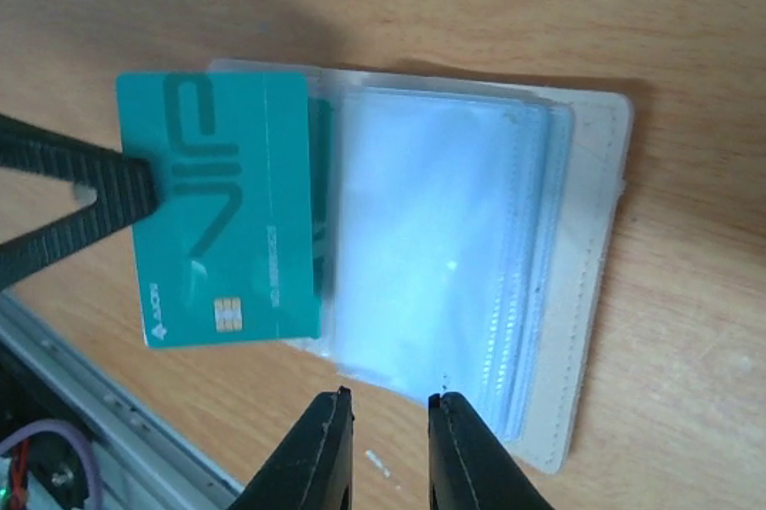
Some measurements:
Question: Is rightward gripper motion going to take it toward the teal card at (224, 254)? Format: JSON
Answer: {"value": false}

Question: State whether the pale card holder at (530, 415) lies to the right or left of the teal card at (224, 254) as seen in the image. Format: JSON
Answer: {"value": "right"}

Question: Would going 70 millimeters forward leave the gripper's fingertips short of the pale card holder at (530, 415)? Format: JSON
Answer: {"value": false}

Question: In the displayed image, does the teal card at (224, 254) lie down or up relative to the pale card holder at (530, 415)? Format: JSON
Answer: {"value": "up"}

